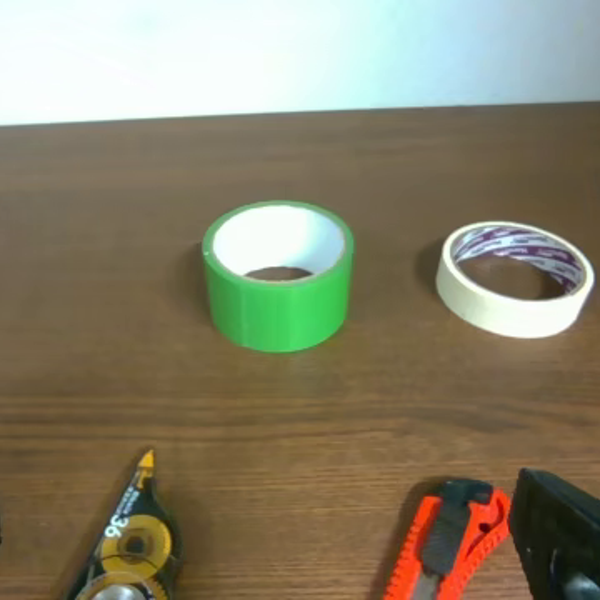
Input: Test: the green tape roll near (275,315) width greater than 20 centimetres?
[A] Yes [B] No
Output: B
